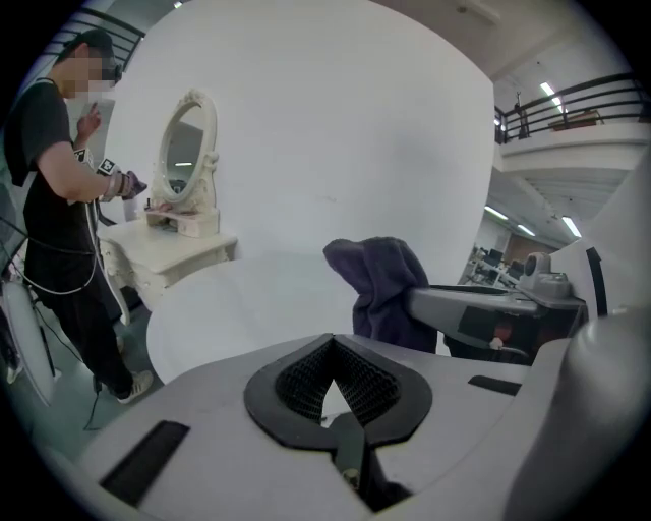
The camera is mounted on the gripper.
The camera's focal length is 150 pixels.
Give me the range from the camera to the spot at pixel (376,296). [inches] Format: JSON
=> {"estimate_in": 5.5}
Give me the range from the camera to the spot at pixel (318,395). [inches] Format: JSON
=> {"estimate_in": 3.2}
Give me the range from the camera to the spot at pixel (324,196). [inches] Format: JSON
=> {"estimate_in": 25.3}
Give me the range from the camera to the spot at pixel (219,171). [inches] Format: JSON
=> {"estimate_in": 24.8}
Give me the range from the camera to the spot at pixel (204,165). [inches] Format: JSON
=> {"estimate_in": 22.8}
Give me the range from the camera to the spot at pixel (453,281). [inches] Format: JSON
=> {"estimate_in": 28.0}
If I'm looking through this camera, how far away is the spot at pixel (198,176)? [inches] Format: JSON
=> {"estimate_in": 23.4}
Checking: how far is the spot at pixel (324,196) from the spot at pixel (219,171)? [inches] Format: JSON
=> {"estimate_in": 22.7}
